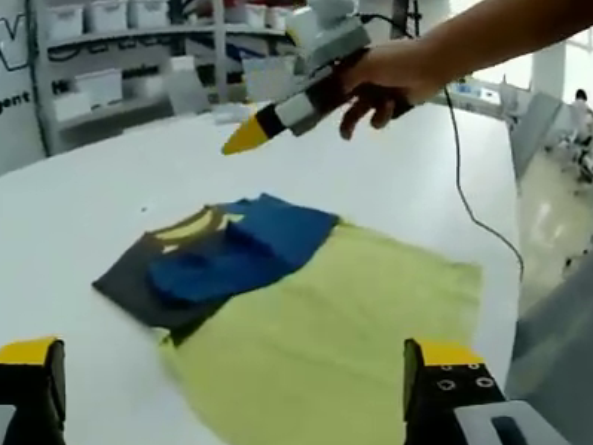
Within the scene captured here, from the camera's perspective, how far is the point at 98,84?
5.945 ft

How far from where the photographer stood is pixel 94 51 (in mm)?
1951

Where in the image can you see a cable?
(465, 204)

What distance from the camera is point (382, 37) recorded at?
4.772 metres

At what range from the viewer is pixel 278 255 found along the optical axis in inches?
16.11

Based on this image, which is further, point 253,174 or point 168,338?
point 253,174

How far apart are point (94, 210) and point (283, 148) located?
1.668 ft

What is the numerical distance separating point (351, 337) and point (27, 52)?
8.966ft

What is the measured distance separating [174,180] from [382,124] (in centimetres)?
45.8

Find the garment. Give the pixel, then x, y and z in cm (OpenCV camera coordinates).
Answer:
[204,256], at (-11.9, 4.6, 40.0)

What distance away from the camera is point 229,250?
41.6cm

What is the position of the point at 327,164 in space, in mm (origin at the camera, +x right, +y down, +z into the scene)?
(75, -134, 733)

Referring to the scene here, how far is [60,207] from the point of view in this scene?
497mm

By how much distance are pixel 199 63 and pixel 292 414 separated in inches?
124.41

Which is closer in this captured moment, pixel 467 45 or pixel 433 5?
pixel 467 45

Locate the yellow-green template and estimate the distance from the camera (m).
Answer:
(352, 351), 0.291 m

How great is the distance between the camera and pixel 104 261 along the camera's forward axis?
1.239 feet

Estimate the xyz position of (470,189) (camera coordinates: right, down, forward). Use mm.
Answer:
(406, -67, 649)

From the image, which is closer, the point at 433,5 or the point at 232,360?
the point at 232,360

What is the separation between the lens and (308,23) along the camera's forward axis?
10.25 inches
